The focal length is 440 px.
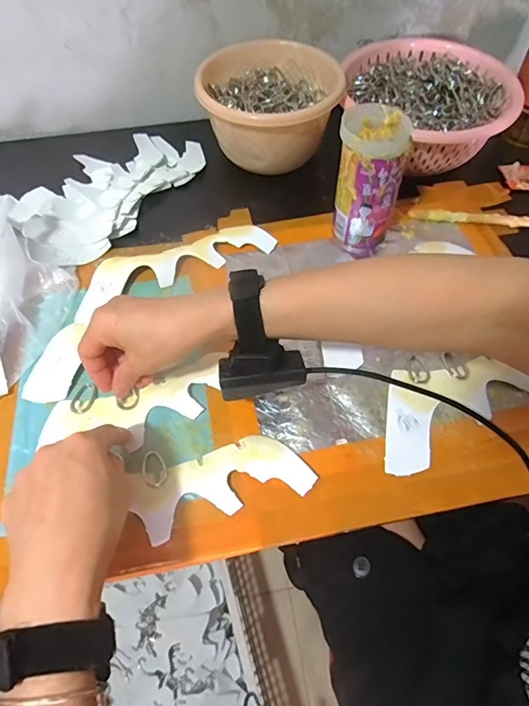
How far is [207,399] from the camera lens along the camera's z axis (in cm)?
40.7

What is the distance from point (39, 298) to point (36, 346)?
2.36 inches

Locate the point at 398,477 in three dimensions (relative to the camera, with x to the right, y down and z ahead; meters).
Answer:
(0.114, 0.106, 0.373)

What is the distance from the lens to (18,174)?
0.57 m

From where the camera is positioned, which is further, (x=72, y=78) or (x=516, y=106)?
(x=72, y=78)

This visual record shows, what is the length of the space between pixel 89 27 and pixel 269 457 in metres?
0.56

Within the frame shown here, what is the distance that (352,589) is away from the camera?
47.3 centimetres

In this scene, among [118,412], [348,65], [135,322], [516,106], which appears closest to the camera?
[135,322]

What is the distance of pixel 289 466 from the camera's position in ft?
1.22

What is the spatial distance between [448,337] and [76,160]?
52.4 centimetres

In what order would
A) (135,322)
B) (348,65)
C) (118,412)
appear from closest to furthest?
(135,322) < (118,412) < (348,65)

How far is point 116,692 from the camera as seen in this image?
82.4 centimetres

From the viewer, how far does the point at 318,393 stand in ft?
1.35

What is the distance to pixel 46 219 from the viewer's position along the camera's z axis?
50.3 centimetres

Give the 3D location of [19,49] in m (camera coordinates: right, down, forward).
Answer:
(-0.305, -0.378, 0.537)

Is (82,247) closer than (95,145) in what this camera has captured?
Yes

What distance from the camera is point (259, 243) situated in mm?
505

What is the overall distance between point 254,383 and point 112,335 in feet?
0.39

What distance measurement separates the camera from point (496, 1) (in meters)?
0.54

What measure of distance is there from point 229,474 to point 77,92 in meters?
0.56

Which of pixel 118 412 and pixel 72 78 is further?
pixel 72 78

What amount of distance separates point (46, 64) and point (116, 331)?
44.5 cm

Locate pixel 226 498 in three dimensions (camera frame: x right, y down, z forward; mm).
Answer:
(-31, 118, 359)
